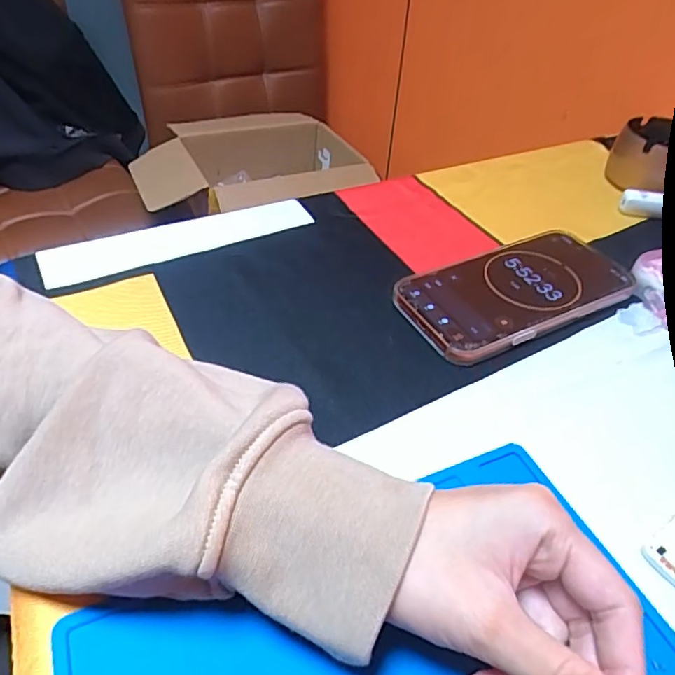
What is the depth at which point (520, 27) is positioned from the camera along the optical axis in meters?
1.14

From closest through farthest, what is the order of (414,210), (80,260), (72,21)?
(80,260), (414,210), (72,21)

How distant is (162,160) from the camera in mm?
920

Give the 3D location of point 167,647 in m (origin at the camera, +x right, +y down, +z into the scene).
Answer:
(-0.065, 0.119, 0.208)

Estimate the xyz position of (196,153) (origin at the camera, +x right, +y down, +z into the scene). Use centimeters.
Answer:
(-26.7, -34.8, 102.0)

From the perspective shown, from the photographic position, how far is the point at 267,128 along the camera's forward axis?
3.450 ft

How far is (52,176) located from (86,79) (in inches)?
9.67

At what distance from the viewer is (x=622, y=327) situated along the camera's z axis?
36.8cm

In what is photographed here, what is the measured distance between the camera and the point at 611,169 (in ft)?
1.76

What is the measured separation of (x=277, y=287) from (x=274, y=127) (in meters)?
0.78

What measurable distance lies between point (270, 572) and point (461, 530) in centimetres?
6.8

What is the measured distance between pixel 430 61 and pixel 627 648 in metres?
1.23

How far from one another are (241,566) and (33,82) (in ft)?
3.83

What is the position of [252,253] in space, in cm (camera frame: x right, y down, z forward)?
(-6.4, -6.3, 40.8)

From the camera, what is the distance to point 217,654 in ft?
0.68

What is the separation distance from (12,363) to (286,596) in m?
0.16

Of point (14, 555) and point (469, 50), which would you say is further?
point (469, 50)

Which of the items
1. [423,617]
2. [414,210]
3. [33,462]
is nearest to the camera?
[423,617]

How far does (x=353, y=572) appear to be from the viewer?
0.595 feet

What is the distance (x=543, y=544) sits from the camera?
0.19m

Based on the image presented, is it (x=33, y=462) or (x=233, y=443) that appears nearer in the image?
(x=233, y=443)

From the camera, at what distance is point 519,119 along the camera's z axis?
4.342 ft

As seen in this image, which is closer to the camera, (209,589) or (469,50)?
(209,589)
